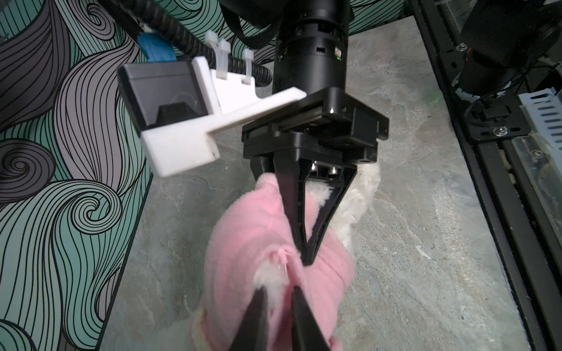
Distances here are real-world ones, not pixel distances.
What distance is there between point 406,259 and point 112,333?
59.6 centimetres

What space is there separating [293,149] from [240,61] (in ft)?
0.198

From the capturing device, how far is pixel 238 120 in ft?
0.334

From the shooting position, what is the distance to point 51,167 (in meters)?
0.416

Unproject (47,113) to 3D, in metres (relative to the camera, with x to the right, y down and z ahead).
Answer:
(-0.486, -0.133, 0.417)

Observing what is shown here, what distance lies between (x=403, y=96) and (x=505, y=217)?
24.5 centimetres

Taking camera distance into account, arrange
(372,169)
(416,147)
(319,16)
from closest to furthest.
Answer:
(319,16), (372,169), (416,147)

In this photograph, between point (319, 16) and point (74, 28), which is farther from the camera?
point (74, 28)

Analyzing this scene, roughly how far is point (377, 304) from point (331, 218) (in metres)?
0.217

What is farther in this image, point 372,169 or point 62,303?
point 62,303

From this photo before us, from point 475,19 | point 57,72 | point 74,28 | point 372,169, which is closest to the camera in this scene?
point 372,169

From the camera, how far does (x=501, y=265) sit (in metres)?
0.254

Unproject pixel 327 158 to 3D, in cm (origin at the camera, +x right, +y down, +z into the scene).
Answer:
(3.4, -1.3, 13.0)

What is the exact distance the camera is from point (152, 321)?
0.401 meters

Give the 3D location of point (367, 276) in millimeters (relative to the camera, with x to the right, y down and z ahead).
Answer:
(138, 137, 300)

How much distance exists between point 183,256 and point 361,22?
71.6cm

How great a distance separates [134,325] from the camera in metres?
0.410

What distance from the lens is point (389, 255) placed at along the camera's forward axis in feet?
0.983

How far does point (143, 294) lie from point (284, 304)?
49.2cm

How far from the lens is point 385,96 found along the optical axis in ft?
1.326

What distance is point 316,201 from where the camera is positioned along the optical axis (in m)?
0.147

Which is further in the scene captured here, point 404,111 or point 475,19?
point 404,111

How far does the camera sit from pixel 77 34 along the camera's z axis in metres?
0.473
